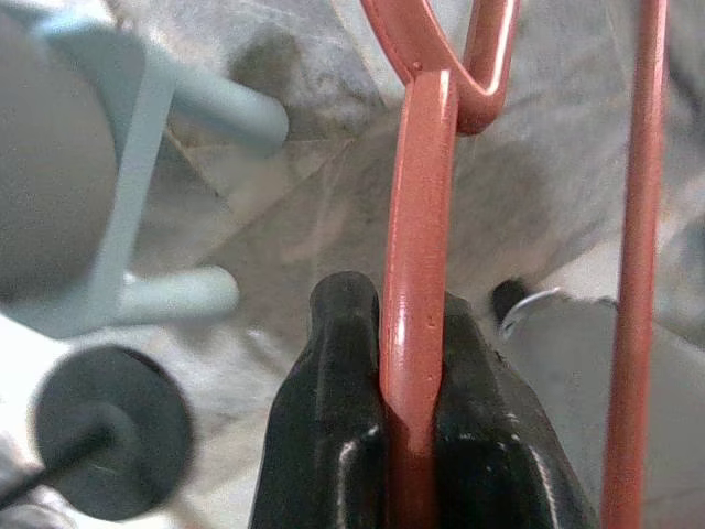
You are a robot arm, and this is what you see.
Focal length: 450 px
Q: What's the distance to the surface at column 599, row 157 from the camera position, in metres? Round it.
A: 0.59 metres
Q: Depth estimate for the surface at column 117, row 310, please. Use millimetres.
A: 439 millimetres
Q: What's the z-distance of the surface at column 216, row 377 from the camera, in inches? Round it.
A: 28 inches
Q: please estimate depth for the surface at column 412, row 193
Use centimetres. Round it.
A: 6 centimetres
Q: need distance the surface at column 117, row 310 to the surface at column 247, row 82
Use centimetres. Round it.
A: 39 centimetres
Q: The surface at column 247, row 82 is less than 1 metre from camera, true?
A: yes
